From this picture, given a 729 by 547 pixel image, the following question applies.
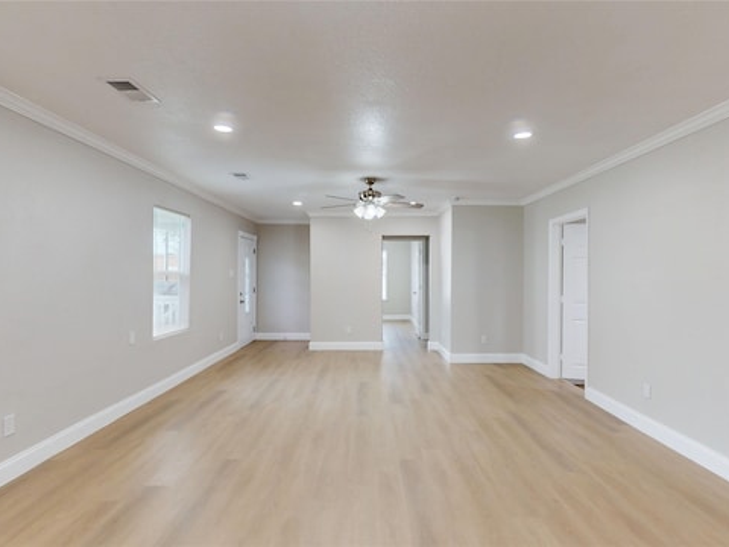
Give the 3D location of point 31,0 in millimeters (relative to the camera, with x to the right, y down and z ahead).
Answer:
(-1385, -1133, 1776)

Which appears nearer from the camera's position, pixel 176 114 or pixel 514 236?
pixel 176 114

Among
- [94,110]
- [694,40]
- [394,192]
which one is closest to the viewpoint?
[694,40]

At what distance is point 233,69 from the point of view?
2.32m

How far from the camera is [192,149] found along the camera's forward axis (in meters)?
3.84

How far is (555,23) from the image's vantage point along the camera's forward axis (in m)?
1.87

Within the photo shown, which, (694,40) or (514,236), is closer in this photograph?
(694,40)

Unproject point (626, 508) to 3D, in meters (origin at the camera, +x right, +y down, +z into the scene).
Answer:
(1.53, 1.37, 2.43)

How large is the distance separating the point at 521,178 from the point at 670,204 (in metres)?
1.77

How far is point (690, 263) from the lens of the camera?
312 cm

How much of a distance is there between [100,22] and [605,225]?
14.3 feet

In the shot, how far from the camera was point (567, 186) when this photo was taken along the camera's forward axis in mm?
5030

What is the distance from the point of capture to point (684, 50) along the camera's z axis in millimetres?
2080

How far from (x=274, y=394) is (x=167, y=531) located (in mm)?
2565

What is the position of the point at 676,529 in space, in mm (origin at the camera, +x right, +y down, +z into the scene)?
(1674, 1372, 2227)

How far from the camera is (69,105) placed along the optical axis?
9.52 feet

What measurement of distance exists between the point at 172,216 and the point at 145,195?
0.87m

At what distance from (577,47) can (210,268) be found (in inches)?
211

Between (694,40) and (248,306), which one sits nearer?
(694,40)

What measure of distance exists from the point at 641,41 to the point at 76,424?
4.54 m

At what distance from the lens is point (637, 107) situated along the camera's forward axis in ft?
9.11

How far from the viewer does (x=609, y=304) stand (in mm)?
4159

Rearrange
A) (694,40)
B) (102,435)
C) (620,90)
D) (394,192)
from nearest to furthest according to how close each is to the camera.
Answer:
(694,40), (620,90), (102,435), (394,192)
